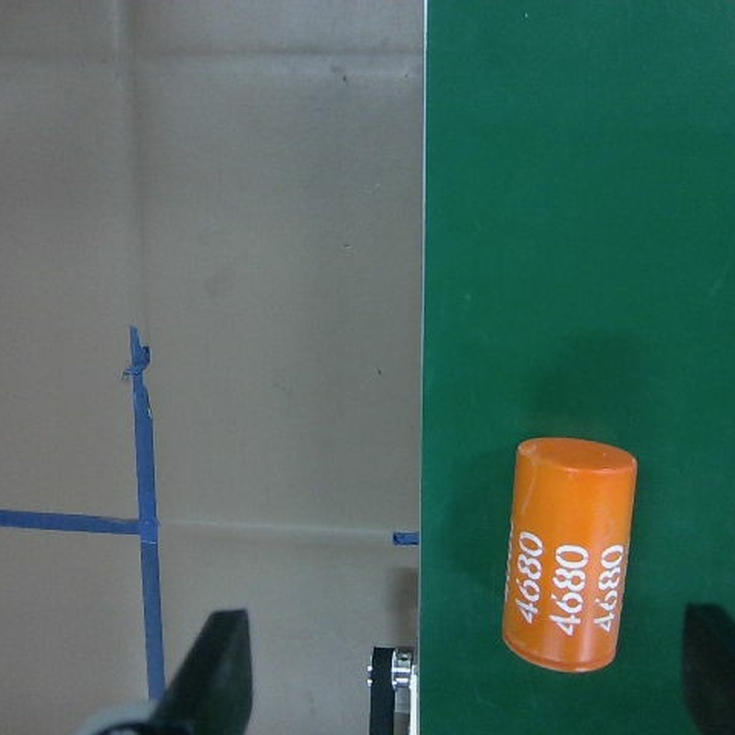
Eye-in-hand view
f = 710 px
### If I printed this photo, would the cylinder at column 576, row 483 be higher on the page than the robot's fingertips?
Yes.

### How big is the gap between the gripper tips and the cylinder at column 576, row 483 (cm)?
Distance is 11.0 cm.

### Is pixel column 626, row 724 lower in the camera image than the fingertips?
Yes.

